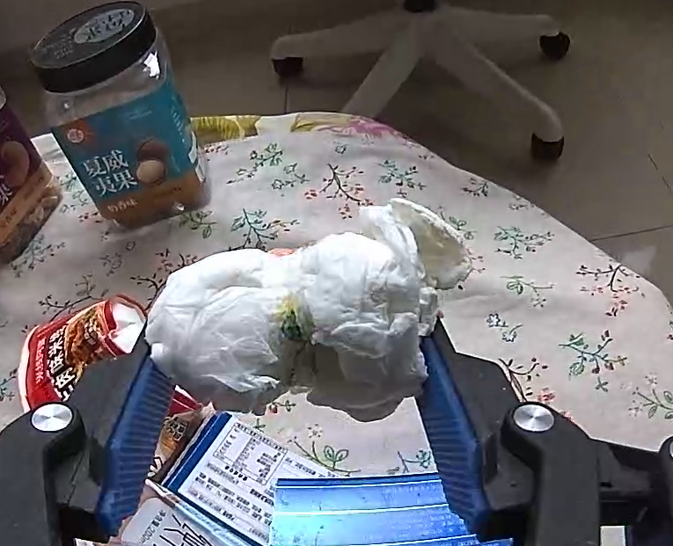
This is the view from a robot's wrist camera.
farther target (pixel (32, 95), the blue-and-white carton near (368, 522)):
pixel (32, 95)
farther target (pixel (570, 346), pixel (506, 453)):
pixel (570, 346)
farther target (pixel (254, 456), pixel (430, 160)):
pixel (430, 160)
farther target (pixel (165, 190), pixel (312, 316)):
pixel (165, 190)
